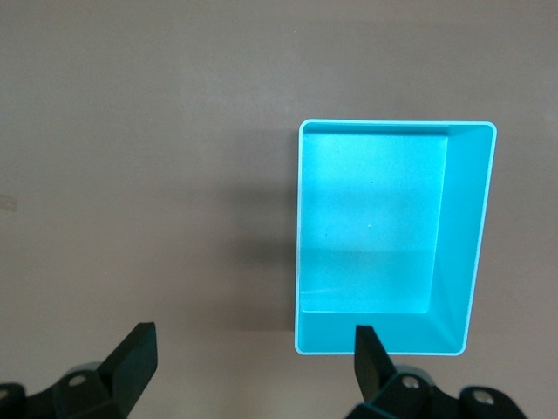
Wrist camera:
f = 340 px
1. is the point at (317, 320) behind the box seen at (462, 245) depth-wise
yes
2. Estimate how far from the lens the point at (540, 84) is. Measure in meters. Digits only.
0.484
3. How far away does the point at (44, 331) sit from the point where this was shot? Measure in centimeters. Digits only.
57.3
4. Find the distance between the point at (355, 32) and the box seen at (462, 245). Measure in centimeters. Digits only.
33.2
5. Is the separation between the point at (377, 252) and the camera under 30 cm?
no
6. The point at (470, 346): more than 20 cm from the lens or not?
yes
